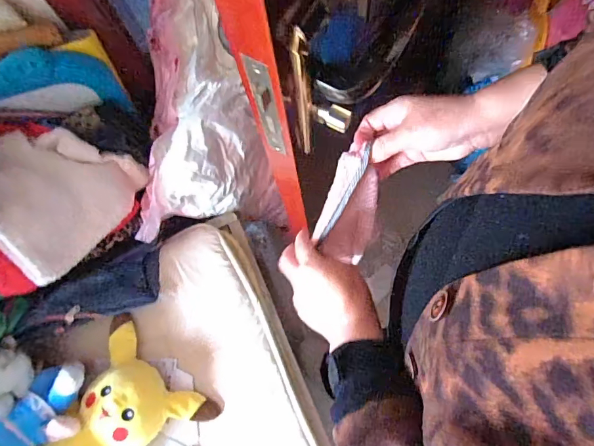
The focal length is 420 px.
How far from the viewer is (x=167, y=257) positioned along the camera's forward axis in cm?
85.9

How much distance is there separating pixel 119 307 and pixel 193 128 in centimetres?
36.6

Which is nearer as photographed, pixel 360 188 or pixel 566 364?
pixel 566 364

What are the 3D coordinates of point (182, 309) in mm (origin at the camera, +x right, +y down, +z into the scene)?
(-226, 173, 842)

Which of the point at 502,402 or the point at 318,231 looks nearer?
the point at 502,402

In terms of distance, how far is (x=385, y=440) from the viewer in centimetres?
28.9

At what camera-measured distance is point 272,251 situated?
1333 millimetres

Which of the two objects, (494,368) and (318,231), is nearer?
(494,368)

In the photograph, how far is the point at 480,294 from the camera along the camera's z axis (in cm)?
20.4

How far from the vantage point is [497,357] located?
0.180m

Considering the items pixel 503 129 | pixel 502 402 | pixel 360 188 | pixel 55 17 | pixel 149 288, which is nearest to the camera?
pixel 502 402

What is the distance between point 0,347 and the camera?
2.352ft

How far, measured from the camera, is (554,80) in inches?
10.04

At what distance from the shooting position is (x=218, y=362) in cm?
82.2

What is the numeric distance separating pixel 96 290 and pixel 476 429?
751mm

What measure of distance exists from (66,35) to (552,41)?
1.067 metres

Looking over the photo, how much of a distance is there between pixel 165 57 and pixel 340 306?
74.4cm

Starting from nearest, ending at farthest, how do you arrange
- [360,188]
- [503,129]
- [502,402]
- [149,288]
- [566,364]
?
[566,364]
[502,402]
[503,129]
[360,188]
[149,288]

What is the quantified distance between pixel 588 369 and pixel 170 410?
2.444ft

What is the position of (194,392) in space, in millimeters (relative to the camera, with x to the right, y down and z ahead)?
(-190, 319, 792)

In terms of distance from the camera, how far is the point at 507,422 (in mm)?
166

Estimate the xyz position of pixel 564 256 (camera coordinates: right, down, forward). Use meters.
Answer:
(0.108, 0.013, 0.162)

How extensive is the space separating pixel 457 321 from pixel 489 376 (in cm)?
3.5
